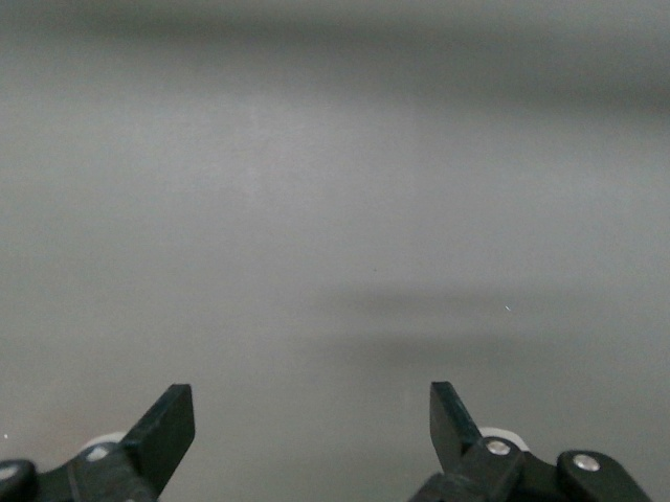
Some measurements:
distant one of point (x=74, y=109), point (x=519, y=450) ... point (x=74, y=109)
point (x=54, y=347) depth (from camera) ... 56 cm
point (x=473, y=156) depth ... 54 cm
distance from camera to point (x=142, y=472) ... 11 cm
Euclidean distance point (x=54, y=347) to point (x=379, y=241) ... 47 cm
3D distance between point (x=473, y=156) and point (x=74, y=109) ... 52 cm
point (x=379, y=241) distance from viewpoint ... 55 cm
